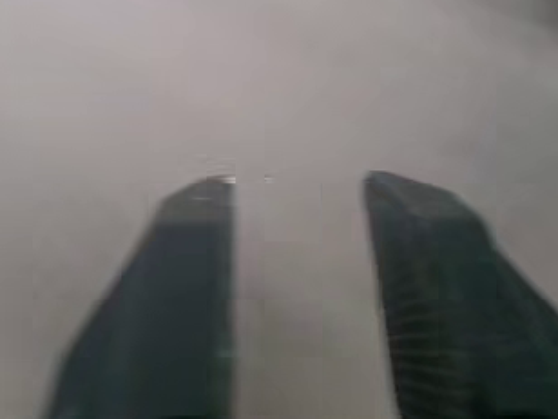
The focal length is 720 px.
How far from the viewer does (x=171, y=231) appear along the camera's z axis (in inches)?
2.88

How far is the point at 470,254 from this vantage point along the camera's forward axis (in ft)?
0.239

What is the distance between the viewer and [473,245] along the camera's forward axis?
7.4 centimetres

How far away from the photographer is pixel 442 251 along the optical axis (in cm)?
7.3

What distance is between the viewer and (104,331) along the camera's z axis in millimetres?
65
